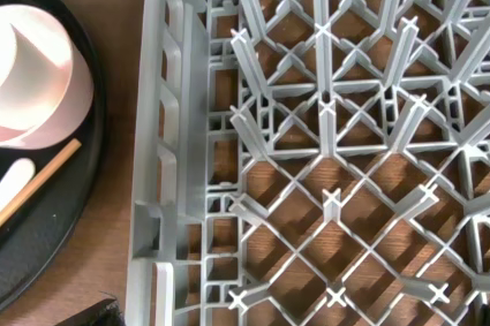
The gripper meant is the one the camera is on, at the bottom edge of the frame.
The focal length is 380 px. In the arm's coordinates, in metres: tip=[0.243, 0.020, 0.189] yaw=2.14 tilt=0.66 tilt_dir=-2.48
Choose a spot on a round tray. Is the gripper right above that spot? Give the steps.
Round tray: at (10, 260)
Going straight down, the gripper lands at: (319, 288)
Error right in the picture: about -0.255 m
Error up in the picture: about 0.017 m
Picture right, in the arm's axes = (cos(yaw), sin(yaw)) = (cos(2.14), sin(2.14)) = (-0.539, 0.842)
Picture up, in the arm's axes = (-sin(yaw), cos(yaw)) = (-0.842, -0.539)
Move = error right * picture right + error up * picture up = -0.255 * (-0.539, 0.842) + 0.017 * (-0.842, -0.539) = (0.123, -0.224) m
Target = tip + move = (0.243, 0.020) + (0.123, -0.224) = (0.366, -0.204) m
Length of the move = sqrt(0.123^2 + (-0.224)^2) = 0.256 m
Lined up (within 0.02 m)? 0.256 >= 0.02, so no
